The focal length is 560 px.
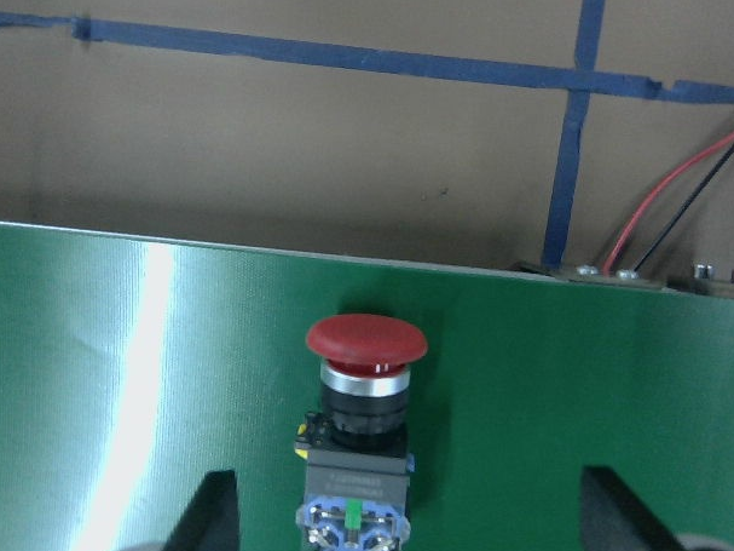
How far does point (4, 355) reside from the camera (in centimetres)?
21.3

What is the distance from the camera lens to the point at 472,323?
20.0cm

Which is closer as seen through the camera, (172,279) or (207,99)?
(172,279)

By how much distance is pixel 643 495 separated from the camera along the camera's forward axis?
203 mm

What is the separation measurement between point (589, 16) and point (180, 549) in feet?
0.867

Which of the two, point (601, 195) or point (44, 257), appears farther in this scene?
point (601, 195)

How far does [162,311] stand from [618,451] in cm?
17.3

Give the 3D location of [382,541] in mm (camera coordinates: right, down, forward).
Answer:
(5, 87, 183)

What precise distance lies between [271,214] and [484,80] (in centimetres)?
11.8

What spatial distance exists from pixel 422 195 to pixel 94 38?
0.573 feet

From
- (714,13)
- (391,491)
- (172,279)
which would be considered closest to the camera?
(391,491)

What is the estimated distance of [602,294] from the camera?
196 millimetres

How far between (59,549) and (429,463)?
0.147 meters

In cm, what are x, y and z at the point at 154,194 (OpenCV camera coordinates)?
(-10.4, -3.9, 27.4)

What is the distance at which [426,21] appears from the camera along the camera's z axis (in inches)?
10.25

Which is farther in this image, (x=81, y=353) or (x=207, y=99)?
(x=207, y=99)

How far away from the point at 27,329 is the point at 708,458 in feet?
0.835

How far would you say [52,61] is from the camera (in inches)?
10.68

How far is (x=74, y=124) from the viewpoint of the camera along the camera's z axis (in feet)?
0.896

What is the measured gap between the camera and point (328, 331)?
18.9 cm

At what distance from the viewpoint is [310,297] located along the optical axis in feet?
0.666

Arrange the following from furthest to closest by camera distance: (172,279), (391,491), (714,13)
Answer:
1. (714,13)
2. (172,279)
3. (391,491)

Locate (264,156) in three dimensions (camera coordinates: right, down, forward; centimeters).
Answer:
(-4.9, -5.7, 27.0)
